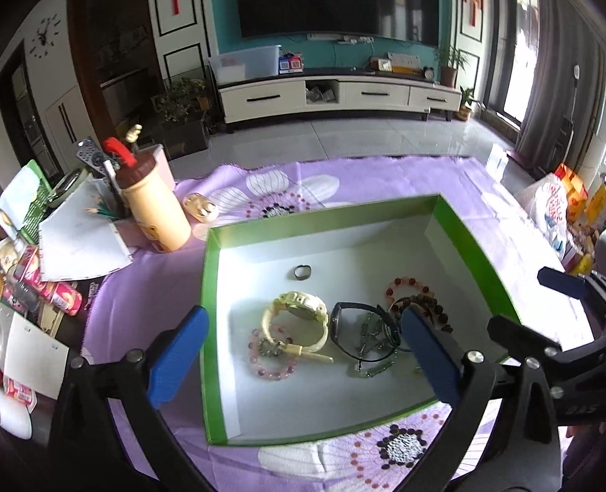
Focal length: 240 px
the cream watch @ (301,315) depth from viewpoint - 23.2cm
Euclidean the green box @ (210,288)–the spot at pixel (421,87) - 208.8cm
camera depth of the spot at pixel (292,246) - 27.8cm
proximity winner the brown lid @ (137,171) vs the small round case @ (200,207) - The brown lid
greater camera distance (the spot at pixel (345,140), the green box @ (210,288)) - The spot at pixel (345,140)
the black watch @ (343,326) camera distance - 23.5cm
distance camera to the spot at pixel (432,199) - 25.7cm
